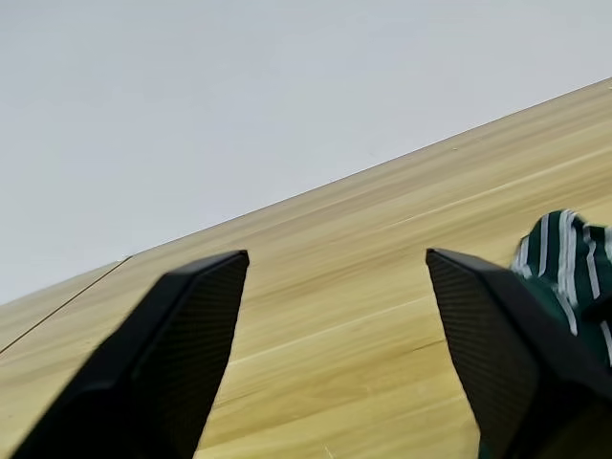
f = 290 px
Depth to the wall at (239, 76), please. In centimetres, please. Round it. The depth is 52 centimetres.
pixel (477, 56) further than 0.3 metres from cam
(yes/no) yes
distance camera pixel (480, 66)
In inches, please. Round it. Depth: 22 inches.
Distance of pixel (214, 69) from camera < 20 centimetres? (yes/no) no
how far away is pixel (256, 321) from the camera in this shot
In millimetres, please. That's 301 millimetres.
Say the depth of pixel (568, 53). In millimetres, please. Pixel (568, 53) sits about 543 millimetres away.
